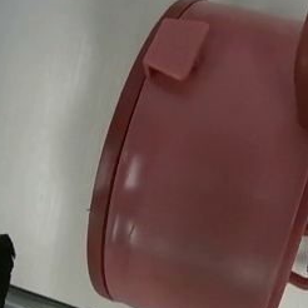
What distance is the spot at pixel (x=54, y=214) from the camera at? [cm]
34.2 cm.
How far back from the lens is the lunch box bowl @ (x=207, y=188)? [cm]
16.0 cm.
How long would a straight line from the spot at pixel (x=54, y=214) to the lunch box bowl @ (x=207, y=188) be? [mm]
203 mm.
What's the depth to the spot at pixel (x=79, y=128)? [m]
0.330 m.
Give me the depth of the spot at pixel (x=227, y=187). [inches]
6.2 in.
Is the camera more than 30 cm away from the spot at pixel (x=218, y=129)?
No.
